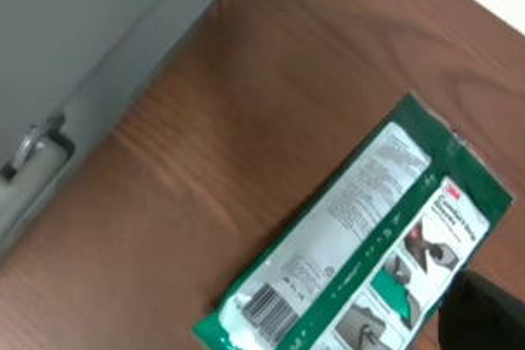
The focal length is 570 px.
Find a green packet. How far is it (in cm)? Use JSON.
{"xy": [311, 328], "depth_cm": 42.4}
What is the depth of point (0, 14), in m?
0.481
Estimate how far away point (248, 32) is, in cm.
53.2
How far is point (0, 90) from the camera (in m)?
0.462
